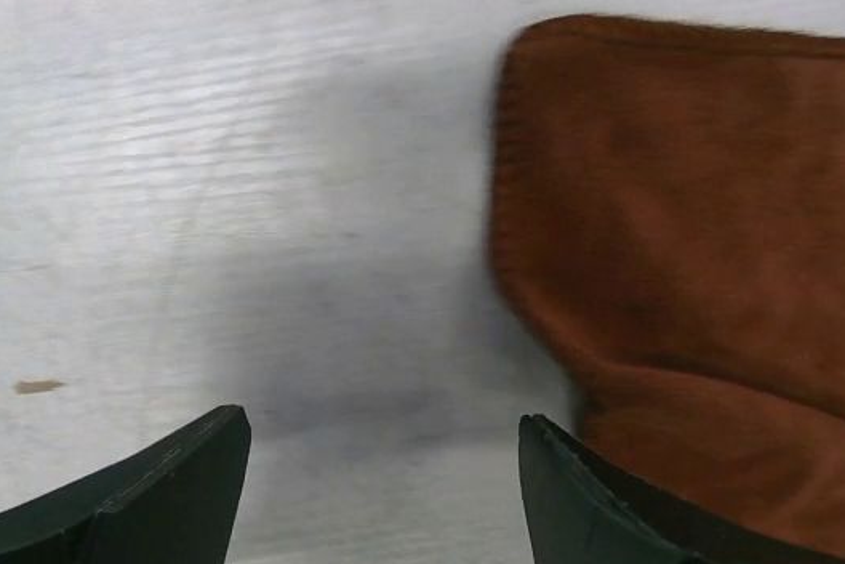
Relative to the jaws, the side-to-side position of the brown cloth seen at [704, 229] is 0.08 m to the right.
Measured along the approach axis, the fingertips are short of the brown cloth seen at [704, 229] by 0.05 m.
